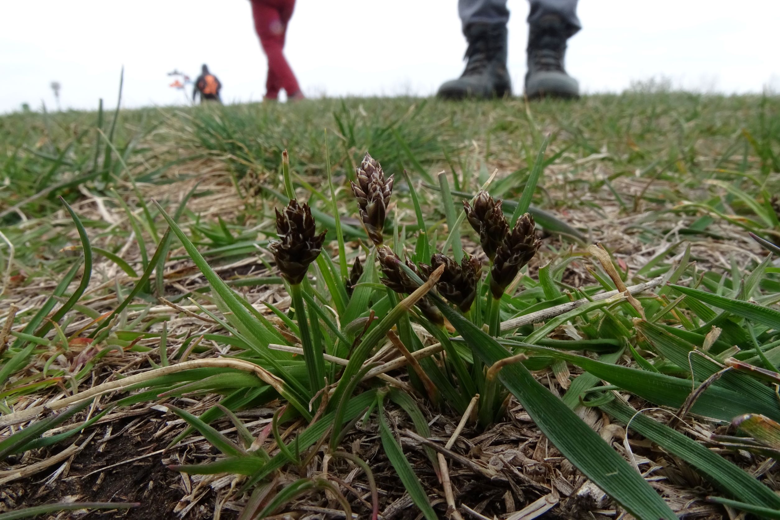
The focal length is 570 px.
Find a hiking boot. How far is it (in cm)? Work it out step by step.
Position in the image: (549, 60)
Endpoints: (547, 16), (550, 96)
Apparent size = √((550 - 547)² + (96 - 16)²) = 80 px
True size ≈ 19.3 cm
Distance = focal length · true size / apparent size = 570 · 19.3 / 80 = 137.5 cm
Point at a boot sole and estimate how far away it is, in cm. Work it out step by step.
Position in the image: (470, 94)
Endpoints: (436, 94), (511, 94)
Apparent size = 511 - 436 = 75 px
True size ≈ 17.7 cm
Distance = focal length · true size / apparent size = 570 · 17.7 / 75 = 134.5 cm
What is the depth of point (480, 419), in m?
0.25
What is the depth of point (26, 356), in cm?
32.5
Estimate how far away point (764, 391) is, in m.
0.23
